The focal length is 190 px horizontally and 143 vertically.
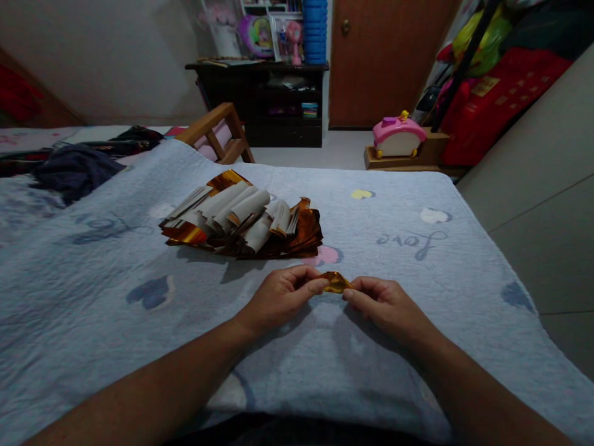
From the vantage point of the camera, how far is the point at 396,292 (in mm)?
226

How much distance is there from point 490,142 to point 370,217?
0.873 m

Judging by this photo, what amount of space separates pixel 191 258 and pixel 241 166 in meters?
0.394

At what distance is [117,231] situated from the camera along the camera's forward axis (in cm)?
40.0

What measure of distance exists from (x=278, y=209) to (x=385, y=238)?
226 mm

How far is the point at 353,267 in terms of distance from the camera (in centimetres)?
33.5

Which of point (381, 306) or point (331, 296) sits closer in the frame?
point (381, 306)

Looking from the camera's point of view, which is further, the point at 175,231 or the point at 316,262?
the point at 316,262

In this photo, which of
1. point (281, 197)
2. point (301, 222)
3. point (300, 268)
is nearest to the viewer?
point (300, 268)

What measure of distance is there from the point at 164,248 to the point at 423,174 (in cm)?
69.7

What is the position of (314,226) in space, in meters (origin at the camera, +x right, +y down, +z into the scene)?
(0.032, 0.009, 0.342)

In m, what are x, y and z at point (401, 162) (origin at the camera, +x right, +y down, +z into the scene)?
(0.559, -0.432, 0.958)

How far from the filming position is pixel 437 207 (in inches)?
16.48

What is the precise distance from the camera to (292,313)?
0.239 metres

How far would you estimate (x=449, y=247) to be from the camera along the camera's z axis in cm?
34.6

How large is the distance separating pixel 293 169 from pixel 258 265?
1.247 ft

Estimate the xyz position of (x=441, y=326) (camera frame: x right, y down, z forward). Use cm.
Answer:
(20.9, 19.9, 25.8)

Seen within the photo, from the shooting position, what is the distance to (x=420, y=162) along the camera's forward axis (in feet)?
3.103

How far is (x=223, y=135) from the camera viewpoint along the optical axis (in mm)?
899

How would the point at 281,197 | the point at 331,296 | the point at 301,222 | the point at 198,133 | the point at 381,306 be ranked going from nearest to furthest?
the point at 381,306 → the point at 331,296 → the point at 301,222 → the point at 281,197 → the point at 198,133

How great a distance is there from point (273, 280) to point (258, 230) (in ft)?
0.341

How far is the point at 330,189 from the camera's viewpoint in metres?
0.491
